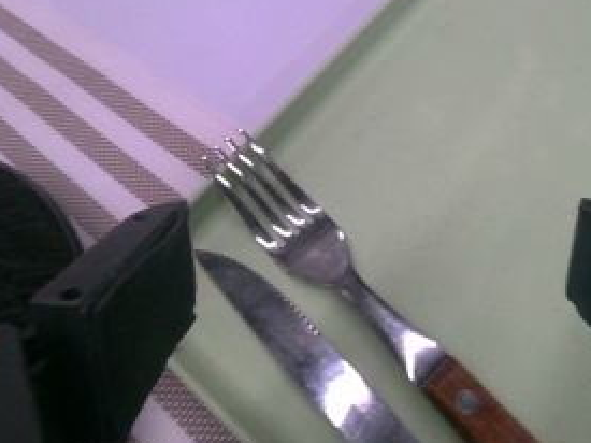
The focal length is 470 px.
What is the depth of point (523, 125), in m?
0.18
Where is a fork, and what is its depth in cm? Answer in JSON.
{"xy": [297, 233], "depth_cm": 16.7}
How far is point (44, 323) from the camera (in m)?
0.06
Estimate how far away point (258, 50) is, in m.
0.22
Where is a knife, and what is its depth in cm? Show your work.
Pixel: (357, 411)
Edges: (289, 371), (324, 340)
Apparent size = √((324 - 289)² + (371 - 340)²) = 47 px
Physical size ≈ 1.4 cm
Distance from the camera = focal length · physical size / apparent size = 470 · 1.4 / 47 = 14.0 cm
